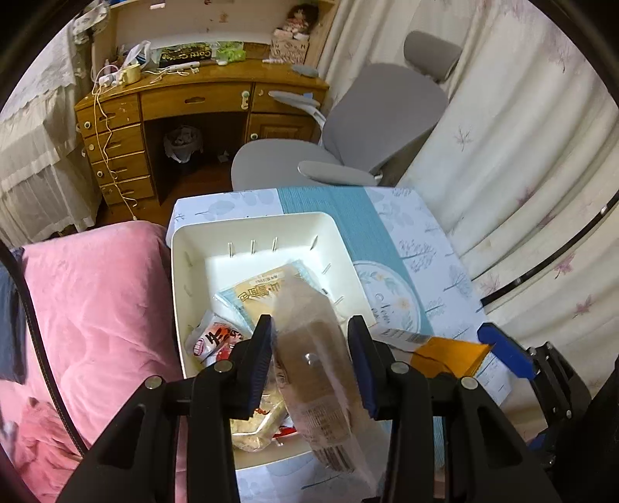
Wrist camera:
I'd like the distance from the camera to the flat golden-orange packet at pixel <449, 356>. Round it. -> 13 centimeters
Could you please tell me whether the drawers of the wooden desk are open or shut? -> The desk drawers are shut.
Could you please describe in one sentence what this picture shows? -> Black gripper fingers hold a clear plastic package over a white container of packaged items on a patterned table, in a room with a pink-covered surface, a grey chair, a wooden desk and pale curtains.
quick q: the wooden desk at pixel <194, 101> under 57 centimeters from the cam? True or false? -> False
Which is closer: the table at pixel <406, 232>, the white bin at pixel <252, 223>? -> The white bin
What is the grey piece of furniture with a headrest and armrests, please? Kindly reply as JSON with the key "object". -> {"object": "office chair"}
